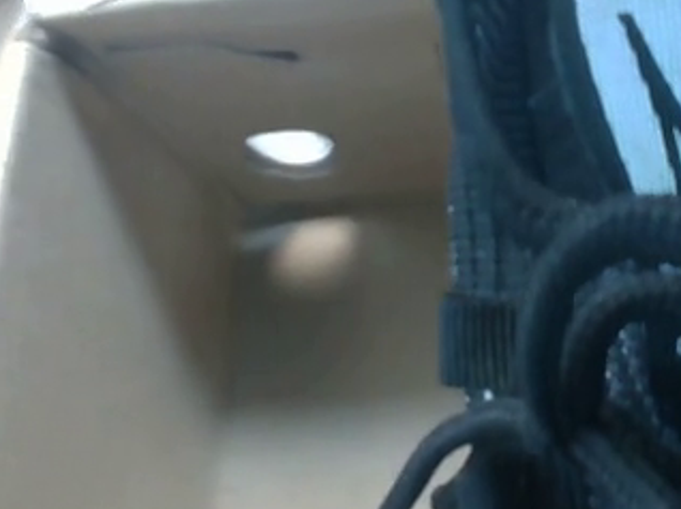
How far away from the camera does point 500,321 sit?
0.426ft

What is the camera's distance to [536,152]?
13.9cm

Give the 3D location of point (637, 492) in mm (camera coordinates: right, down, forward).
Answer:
(24, 19, 102)

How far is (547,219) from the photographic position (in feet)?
0.419

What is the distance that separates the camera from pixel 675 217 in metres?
0.098

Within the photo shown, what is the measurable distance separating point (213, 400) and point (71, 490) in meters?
0.082

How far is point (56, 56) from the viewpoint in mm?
353

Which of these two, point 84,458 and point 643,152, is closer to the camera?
point 643,152

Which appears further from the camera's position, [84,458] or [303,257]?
[303,257]

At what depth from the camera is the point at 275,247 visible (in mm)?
442

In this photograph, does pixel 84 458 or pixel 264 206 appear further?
pixel 264 206

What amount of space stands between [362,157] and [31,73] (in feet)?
0.351

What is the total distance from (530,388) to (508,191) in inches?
1.34

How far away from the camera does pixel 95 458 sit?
352mm

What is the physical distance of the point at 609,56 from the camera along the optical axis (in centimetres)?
10.7

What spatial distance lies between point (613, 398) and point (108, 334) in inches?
10.56

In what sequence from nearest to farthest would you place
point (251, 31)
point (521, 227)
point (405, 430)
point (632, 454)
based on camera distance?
point (632, 454) → point (521, 227) → point (251, 31) → point (405, 430)

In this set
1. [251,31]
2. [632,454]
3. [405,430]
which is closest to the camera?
[632,454]

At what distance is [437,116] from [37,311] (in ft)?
0.408

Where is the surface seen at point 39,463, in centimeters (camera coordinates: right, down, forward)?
(-7.5, 5.3, 33.1)

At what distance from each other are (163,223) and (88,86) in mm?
51

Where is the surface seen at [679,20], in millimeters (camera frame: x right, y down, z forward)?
(26, -18, 100)

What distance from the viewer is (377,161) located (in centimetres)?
40.9
